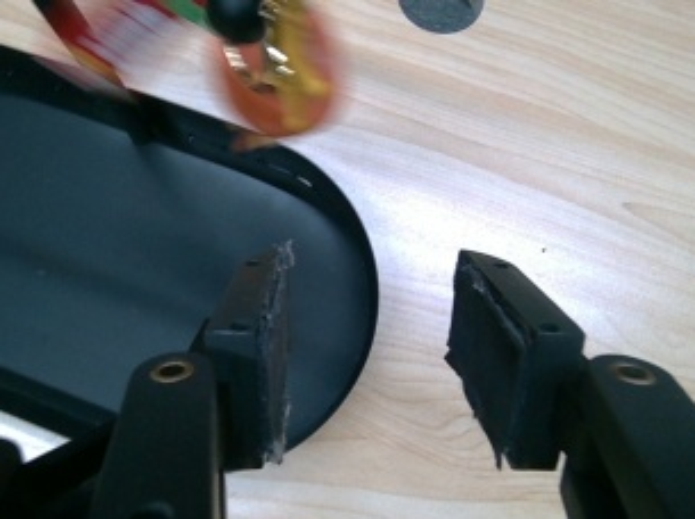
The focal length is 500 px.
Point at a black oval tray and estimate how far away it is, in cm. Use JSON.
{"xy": [62, 212], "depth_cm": 25.2}
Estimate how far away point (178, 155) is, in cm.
25.8
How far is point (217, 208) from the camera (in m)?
0.254
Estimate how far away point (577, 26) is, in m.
0.283
